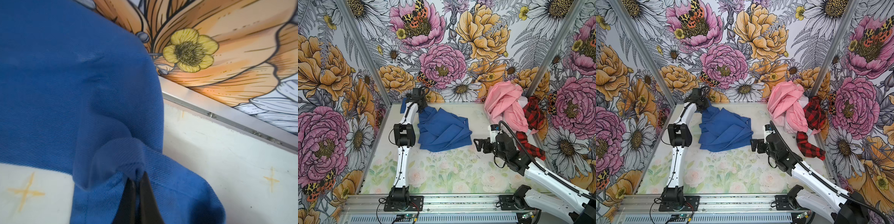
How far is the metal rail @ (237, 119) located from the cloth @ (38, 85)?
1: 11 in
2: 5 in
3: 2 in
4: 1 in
1

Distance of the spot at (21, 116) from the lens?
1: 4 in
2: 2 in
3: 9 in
1

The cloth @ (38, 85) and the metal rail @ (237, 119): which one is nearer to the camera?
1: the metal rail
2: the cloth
2

